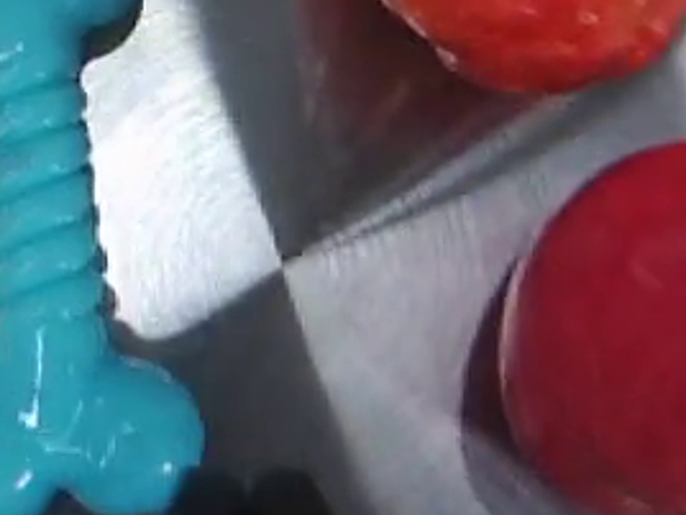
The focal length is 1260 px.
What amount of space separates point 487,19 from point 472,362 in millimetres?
81

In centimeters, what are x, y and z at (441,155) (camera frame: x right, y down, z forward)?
(2.2, -2.3, 28.9)

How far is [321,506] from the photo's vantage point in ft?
0.360

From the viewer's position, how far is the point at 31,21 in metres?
0.249

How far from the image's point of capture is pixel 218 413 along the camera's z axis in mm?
273

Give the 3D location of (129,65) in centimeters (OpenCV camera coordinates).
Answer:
(-4.7, -4.3, 27.7)

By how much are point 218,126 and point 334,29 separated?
0.035m

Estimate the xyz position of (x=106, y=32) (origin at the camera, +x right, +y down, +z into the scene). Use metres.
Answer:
(-0.053, -0.050, 0.276)

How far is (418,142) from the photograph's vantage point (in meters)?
0.288

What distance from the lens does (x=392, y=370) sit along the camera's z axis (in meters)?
0.281

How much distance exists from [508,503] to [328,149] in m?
0.087

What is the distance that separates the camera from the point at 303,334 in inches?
10.97

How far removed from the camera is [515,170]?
291 mm

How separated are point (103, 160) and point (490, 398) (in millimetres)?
100

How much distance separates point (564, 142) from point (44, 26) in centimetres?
12.0

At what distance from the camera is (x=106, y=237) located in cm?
27.1

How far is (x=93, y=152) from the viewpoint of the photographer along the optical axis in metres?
0.273
